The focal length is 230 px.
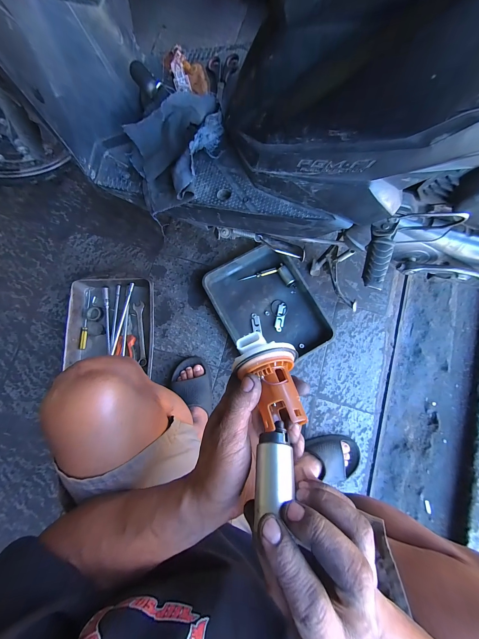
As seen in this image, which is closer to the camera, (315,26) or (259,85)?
(315,26)

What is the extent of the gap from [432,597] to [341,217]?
50.5 cm

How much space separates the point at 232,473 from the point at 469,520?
36.19 inches

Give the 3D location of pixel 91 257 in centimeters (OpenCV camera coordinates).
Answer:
(-47.5, -19.8, 73.9)

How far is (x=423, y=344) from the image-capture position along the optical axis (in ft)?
2.431

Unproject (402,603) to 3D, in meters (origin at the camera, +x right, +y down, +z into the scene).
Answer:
(0.199, 0.347, 0.281)

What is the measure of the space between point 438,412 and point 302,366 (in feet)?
1.533

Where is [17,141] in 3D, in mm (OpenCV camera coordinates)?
(-535, -430, 554)

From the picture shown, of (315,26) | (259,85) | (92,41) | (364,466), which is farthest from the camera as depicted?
(364,466)

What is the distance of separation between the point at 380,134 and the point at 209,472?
38.9 cm

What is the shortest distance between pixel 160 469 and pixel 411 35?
0.528 metres

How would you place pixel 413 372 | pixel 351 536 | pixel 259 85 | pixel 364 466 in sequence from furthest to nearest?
1. pixel 413 372
2. pixel 364 466
3. pixel 259 85
4. pixel 351 536

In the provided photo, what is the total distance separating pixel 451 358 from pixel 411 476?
385 mm

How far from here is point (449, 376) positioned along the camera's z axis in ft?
2.455

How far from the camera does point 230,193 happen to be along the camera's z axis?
42.5 centimetres

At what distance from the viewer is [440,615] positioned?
0.858 feet

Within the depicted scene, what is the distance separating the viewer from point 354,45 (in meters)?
0.227

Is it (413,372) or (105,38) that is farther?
(413,372)

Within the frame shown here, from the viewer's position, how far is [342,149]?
293 mm

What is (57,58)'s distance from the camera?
0.353m

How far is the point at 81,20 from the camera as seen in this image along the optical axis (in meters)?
0.332

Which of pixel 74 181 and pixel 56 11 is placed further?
pixel 74 181

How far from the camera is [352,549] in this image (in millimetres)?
137
